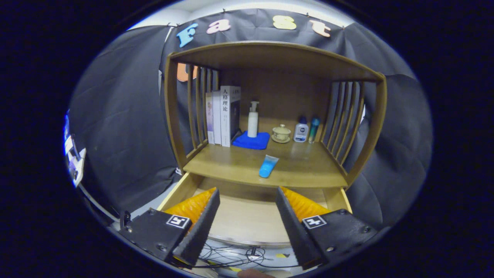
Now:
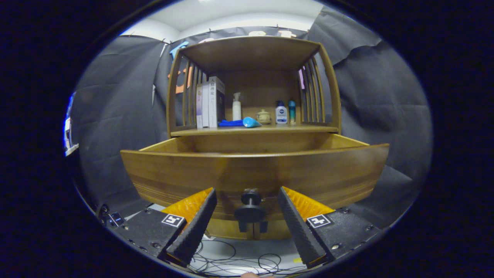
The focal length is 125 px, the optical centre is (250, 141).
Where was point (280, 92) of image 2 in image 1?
[305, 103]
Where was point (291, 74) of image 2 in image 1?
[323, 83]
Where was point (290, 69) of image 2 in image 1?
[323, 77]
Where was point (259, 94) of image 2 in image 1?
[282, 104]
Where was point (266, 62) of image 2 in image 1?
[297, 68]
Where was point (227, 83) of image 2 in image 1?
[244, 85]
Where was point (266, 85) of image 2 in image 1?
[291, 94]
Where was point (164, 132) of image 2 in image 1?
hidden
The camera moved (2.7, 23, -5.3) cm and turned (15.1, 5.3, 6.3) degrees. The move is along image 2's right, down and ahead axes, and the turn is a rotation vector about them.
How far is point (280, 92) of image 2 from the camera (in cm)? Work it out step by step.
Match in image 1: (305, 103)
Lens distortion: too large to triangulate
Estimated depth ≈ 60.9 cm
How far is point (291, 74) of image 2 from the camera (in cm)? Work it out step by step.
Match in image 1: (323, 83)
Lens distortion: too large to triangulate
Estimated depth ≈ 58.3 cm
